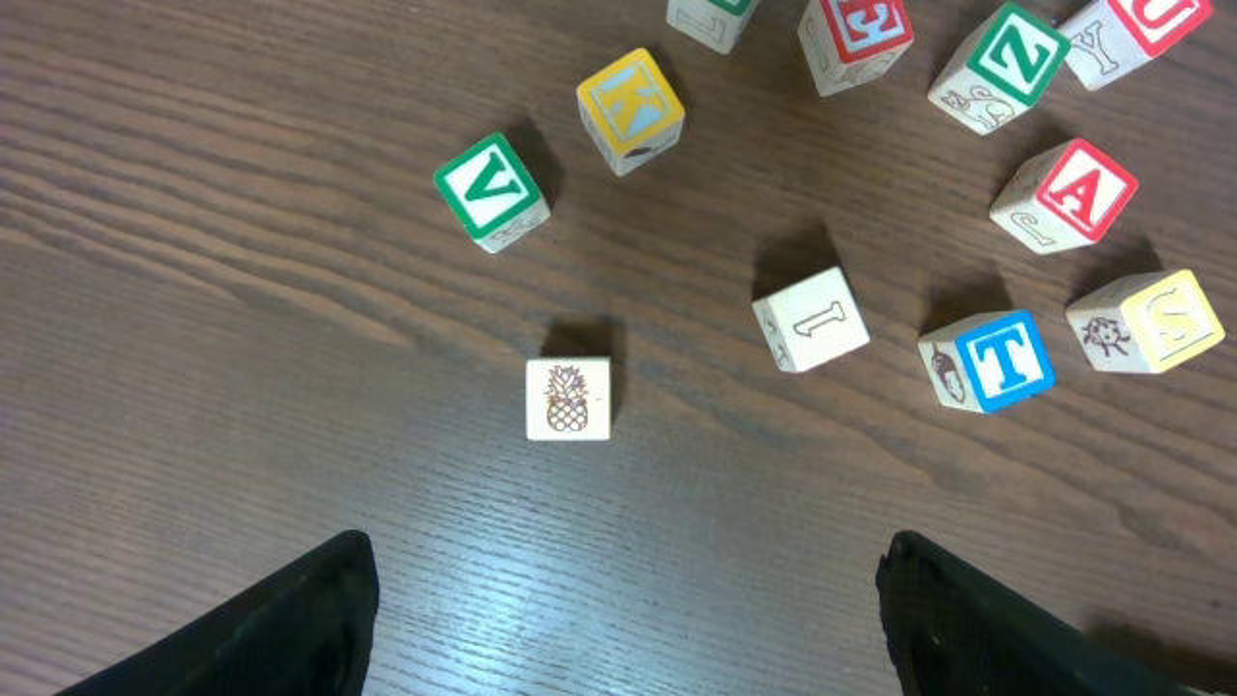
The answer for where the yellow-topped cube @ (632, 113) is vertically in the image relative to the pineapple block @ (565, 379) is up.
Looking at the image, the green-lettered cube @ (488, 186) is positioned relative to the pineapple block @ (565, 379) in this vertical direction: up.
